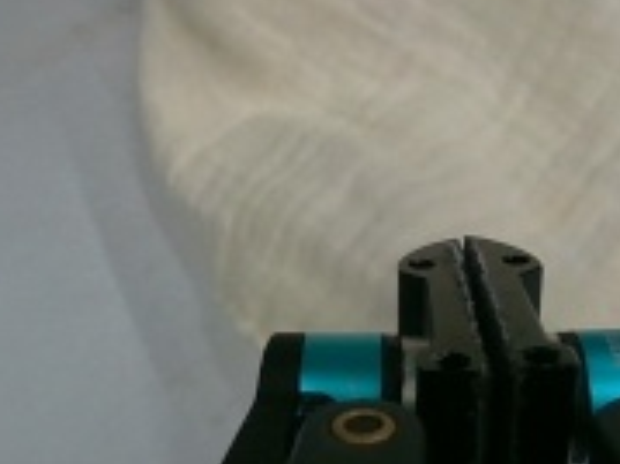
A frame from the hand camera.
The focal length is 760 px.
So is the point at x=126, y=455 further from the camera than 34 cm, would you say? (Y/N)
N.

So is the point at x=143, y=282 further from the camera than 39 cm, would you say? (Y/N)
N.

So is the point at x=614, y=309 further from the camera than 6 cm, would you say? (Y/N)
Y.

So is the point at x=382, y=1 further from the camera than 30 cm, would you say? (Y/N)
N.

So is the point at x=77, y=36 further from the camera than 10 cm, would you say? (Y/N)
Y.

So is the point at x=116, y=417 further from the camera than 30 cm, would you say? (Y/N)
N.

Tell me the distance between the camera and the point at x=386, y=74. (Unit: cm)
18.8 cm.

